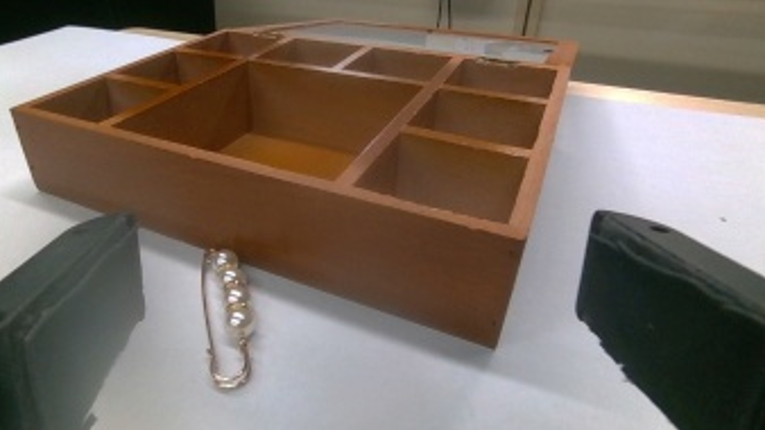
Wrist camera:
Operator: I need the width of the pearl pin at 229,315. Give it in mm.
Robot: 18 millimeters
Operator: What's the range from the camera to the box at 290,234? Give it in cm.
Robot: 20.2 centimeters
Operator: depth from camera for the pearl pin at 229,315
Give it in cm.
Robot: 19.6 centimeters
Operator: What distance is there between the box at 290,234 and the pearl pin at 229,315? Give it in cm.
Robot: 4.0 centimeters
